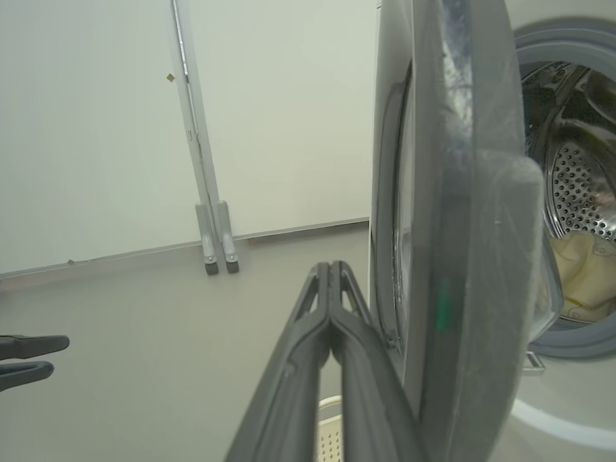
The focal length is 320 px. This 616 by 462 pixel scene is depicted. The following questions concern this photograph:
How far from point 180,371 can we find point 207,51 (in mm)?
970

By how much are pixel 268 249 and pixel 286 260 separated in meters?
0.13

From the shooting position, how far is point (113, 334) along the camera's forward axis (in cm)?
88.6

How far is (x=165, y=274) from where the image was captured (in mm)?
1210

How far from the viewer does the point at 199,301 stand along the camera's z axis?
103.2 cm

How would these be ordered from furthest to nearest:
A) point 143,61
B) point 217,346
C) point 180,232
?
point 180,232
point 143,61
point 217,346

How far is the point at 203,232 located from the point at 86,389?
0.70 meters

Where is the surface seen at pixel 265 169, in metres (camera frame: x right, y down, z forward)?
(-0.164, -0.239, 1.244)

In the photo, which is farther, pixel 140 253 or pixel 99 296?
pixel 140 253

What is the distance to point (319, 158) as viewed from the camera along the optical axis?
1249 mm

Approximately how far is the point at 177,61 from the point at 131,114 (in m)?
0.24

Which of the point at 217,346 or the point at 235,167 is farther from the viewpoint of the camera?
the point at 235,167

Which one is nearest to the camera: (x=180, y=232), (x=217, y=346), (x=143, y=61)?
(x=217, y=346)

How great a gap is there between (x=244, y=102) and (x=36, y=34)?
25.49 inches

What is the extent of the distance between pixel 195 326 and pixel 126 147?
70.6 cm

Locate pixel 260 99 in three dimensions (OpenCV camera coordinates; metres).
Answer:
(-0.167, -0.468, 1.139)

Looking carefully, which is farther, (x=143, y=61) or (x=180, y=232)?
(x=180, y=232)

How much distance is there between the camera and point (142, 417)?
63.8 centimetres

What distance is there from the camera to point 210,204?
4.227 feet

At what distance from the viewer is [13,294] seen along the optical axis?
1.11 m

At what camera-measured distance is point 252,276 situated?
3.823ft

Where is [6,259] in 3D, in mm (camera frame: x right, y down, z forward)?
(-1166, 111, 1275)

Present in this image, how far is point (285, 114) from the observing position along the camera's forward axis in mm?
1170
